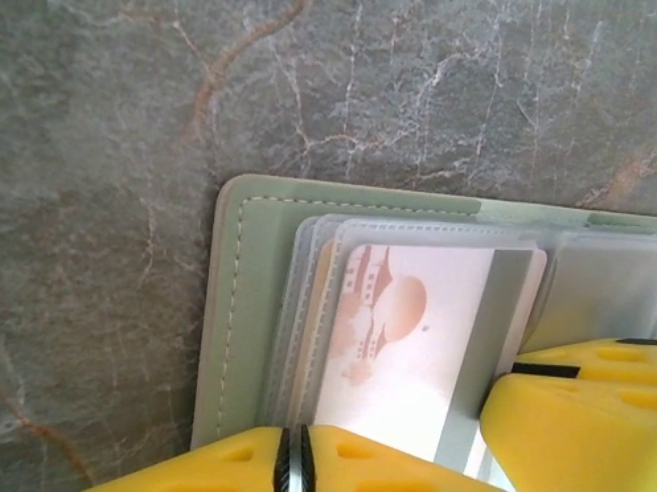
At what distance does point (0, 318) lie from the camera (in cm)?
6.7

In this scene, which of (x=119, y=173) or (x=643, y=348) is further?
(x=643, y=348)

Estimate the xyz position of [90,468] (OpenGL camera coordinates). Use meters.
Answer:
(-0.039, -0.037, -0.081)

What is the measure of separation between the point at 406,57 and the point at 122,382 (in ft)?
0.241

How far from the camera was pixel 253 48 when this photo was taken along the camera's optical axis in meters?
0.077

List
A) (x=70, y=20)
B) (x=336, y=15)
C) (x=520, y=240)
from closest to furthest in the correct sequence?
(x=70, y=20) < (x=336, y=15) < (x=520, y=240)

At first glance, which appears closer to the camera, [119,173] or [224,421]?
[119,173]

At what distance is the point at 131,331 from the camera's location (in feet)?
0.258

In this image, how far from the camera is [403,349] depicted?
0.340ft

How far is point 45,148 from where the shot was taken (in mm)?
64

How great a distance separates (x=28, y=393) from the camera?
0.072 meters

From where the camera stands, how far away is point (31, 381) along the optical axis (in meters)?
0.072

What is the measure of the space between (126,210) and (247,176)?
0.019 metres

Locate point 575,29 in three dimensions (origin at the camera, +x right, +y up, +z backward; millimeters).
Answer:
(54, 47, -118)

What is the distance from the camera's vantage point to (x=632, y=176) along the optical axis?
151mm

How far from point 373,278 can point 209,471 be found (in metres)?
0.043

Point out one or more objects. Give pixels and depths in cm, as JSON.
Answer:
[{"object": "credit card", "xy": [413, 336], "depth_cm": 10.4}]

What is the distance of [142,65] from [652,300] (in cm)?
16.9
